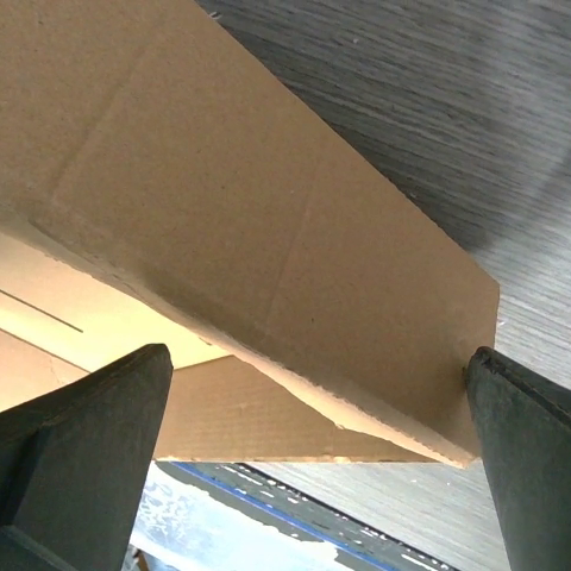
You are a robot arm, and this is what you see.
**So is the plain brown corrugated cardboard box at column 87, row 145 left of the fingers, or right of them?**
left

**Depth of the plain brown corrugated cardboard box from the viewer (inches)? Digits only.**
3.5

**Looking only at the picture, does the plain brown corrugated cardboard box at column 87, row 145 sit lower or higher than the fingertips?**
higher

